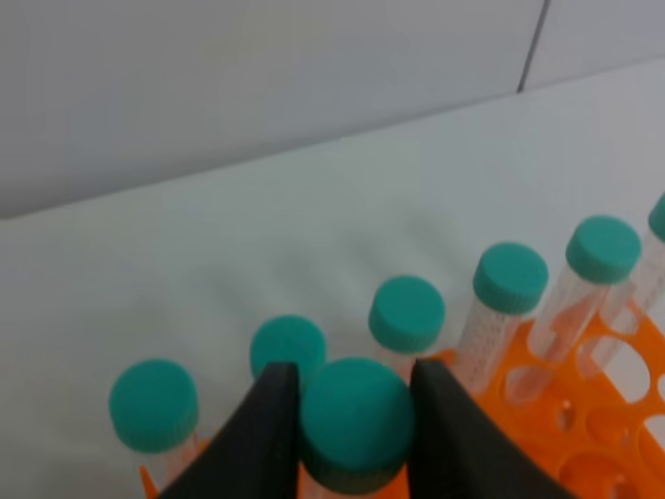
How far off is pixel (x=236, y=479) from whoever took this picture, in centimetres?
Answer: 8.1 centimetres
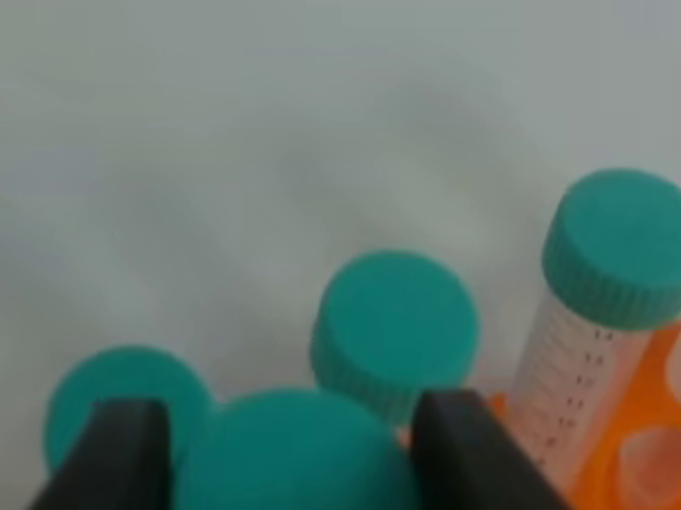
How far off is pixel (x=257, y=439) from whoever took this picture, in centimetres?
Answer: 11.1 centimetres
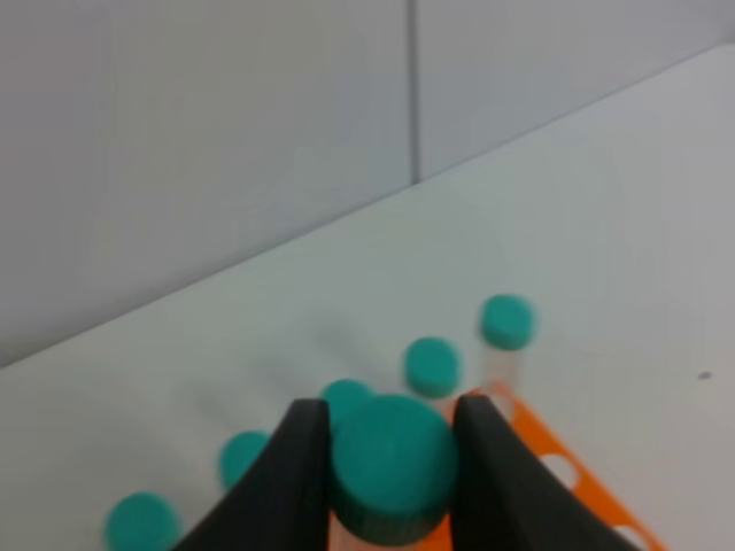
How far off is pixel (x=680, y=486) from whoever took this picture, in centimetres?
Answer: 38.1 centimetres
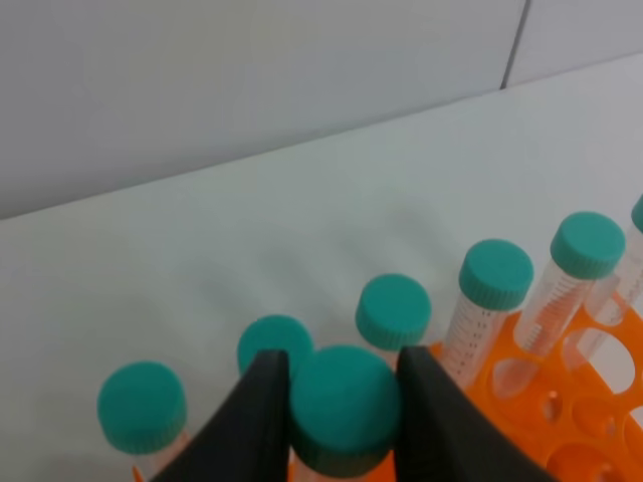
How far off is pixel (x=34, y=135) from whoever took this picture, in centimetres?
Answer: 32.9 centimetres
